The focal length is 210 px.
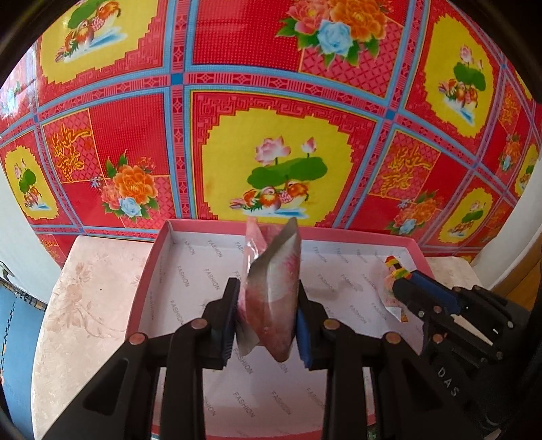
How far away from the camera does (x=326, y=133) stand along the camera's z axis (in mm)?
129

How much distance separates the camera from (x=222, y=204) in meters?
0.172

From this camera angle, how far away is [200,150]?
0.440 feet

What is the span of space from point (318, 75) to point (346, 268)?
18.0 cm

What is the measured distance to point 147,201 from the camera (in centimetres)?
16.1

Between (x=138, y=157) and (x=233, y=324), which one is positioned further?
(x=138, y=157)

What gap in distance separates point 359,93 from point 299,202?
0.333 feet

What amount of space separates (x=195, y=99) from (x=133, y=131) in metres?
0.051

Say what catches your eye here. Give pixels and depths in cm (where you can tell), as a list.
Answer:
- pouch (274, 298): 8.2 cm
- table (85, 305)
- box (190, 271): 17.7 cm
- patterned floor (271, 102): 11.3 cm

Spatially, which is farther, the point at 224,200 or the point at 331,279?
the point at 331,279

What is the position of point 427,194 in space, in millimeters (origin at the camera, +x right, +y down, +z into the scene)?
(175, -39, 166)

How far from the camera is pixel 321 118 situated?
12.1 centimetres

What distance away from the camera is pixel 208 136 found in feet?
0.418

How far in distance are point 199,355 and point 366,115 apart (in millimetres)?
167

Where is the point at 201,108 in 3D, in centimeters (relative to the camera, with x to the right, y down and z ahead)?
(-3.9, -7.9, 11.3)

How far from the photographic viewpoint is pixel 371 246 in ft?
0.703

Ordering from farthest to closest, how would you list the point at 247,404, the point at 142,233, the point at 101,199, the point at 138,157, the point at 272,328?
the point at 142,233, the point at 101,199, the point at 138,157, the point at 247,404, the point at 272,328

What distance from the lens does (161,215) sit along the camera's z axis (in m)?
0.175
